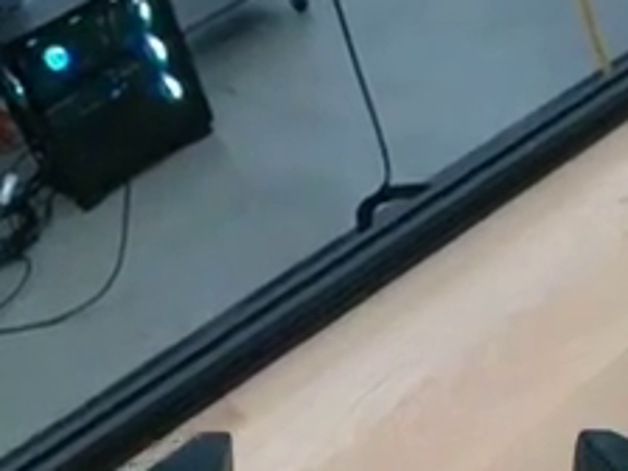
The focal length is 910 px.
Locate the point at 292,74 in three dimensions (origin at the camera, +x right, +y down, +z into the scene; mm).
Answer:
(-67, -508, 2937)

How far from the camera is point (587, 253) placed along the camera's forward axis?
16.22 inches

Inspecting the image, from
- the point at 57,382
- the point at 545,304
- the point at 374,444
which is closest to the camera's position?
the point at 374,444

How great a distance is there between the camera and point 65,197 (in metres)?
2.656

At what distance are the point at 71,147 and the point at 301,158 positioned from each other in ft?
2.074

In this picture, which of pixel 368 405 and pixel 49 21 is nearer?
pixel 368 405

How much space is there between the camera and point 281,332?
413 mm

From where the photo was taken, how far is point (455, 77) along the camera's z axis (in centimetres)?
261.6

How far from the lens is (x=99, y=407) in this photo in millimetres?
391

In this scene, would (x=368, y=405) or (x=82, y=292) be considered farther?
(x=82, y=292)

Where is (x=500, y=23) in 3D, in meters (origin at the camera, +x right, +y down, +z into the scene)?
(0.570, -0.644, 2.830)

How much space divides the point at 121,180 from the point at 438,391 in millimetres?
2347

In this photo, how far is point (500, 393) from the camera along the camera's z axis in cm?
35.7

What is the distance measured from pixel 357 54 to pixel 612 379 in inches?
104.04

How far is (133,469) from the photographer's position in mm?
380

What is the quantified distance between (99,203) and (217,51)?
3.028 ft

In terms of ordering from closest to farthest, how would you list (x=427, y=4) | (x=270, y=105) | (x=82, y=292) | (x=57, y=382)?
(x=57, y=382)
(x=82, y=292)
(x=270, y=105)
(x=427, y=4)

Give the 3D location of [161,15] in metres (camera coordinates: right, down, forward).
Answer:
(-0.422, -0.604, 2.558)

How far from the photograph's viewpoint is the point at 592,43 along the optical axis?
255.0 centimetres

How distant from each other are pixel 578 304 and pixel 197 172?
7.348 feet

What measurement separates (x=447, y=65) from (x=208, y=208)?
0.844 meters

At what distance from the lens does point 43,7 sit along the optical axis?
246.8 centimetres

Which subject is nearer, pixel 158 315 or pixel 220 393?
pixel 220 393
